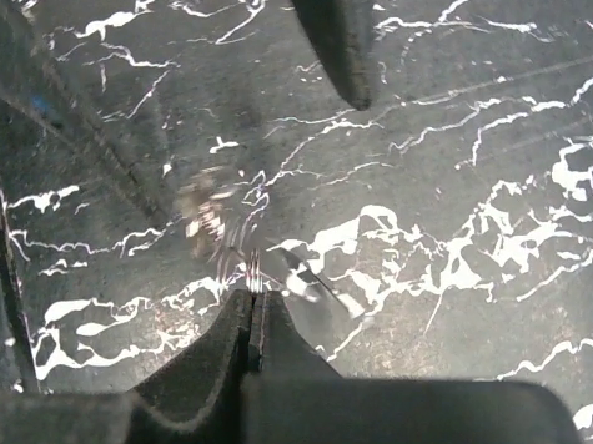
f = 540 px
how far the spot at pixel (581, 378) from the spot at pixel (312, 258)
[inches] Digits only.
6.3
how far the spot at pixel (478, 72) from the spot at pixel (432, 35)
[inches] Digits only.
1.4
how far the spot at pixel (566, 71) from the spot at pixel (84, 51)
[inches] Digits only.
11.2
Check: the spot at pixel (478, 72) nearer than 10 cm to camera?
no
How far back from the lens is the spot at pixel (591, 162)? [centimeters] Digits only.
31.1
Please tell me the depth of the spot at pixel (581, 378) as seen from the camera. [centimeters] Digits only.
29.3
